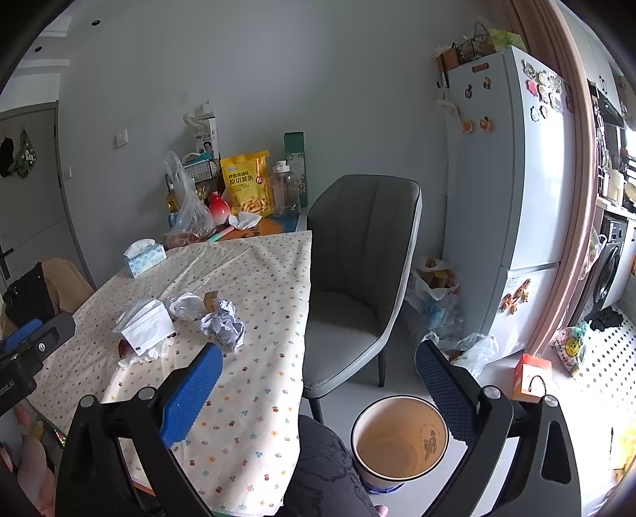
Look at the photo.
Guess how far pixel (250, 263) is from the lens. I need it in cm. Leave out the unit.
60.8
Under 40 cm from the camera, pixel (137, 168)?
no
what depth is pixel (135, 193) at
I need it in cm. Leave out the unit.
112.4
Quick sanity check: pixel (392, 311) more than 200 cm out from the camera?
no
